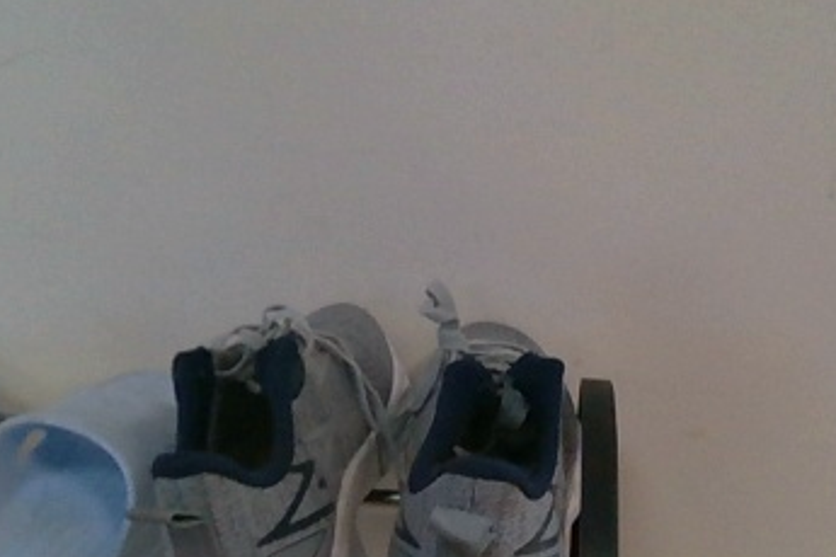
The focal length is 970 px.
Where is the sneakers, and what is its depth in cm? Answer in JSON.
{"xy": [270, 514], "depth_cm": 39.3}
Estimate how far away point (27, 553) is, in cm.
44.2
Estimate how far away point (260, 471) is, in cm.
39.0
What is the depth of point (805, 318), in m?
0.551
